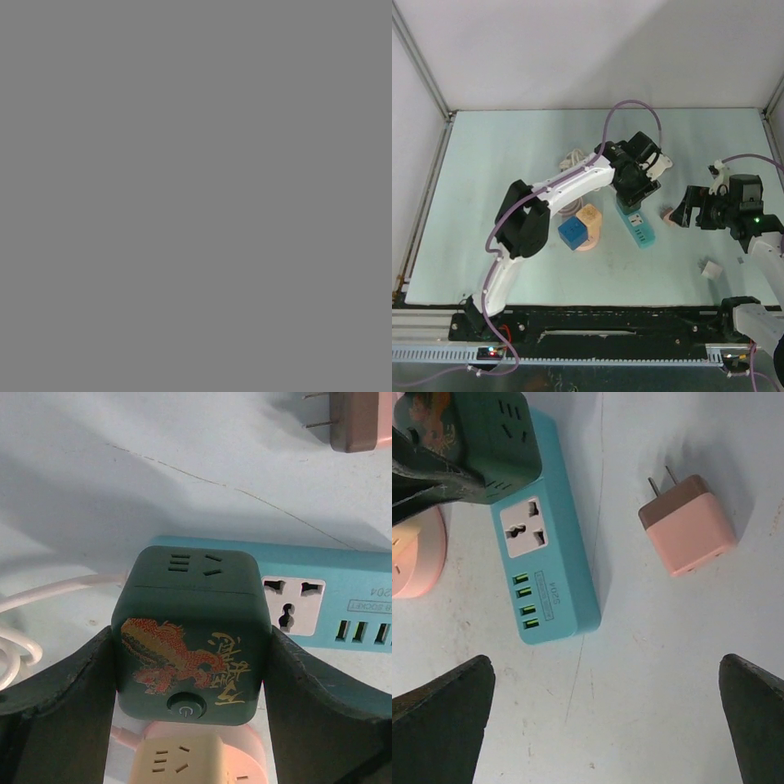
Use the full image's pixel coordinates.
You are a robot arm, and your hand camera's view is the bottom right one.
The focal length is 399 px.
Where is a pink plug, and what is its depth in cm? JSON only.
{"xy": [687, 526], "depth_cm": 21.8}
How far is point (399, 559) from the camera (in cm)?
32.5
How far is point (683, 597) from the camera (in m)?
0.250
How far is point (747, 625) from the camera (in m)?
0.233
